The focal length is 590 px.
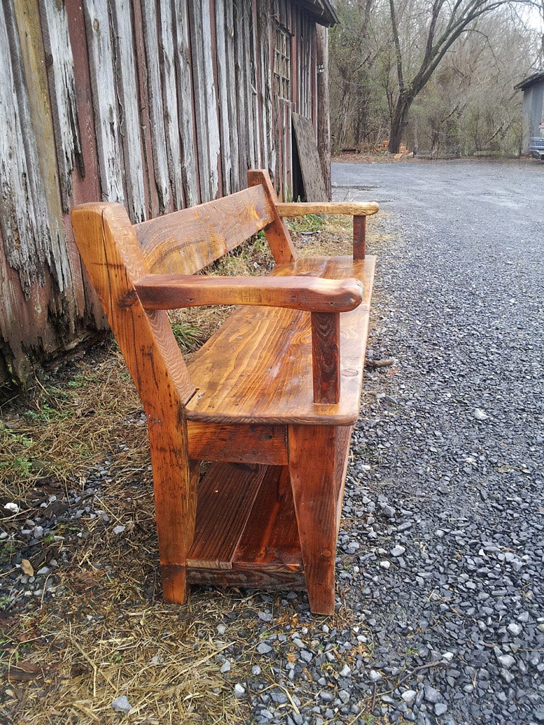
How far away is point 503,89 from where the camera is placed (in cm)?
2331

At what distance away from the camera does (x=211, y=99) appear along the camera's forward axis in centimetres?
447

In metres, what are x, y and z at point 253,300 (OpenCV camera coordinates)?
(-0.05, -0.15, 1.41)

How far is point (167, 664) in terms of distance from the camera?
1.53m

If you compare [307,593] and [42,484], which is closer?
[307,593]

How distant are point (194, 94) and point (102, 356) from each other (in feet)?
6.98

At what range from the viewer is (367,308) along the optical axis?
2.50 metres

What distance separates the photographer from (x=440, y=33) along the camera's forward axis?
2675cm

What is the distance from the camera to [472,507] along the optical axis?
7.13ft

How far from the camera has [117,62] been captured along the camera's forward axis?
124 inches

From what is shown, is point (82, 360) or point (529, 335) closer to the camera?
point (82, 360)

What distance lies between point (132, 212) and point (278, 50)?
4.37 meters

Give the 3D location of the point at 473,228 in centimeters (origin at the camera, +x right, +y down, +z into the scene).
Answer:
(262, -174, 768)

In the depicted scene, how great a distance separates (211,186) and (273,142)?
232 cm

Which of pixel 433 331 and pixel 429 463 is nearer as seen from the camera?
pixel 429 463

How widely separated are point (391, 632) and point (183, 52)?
3.76 m

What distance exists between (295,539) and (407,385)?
64.0 inches

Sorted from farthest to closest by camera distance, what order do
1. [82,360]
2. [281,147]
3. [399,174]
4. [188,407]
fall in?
1. [399,174]
2. [281,147]
3. [82,360]
4. [188,407]

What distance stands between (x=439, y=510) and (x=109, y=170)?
7.78 ft

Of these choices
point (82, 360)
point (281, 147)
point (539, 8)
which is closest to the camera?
point (82, 360)

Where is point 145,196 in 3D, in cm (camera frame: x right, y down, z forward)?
(-76, -100, 354)

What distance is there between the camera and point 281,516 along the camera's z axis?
6.38 ft

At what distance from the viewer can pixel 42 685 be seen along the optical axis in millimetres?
1482
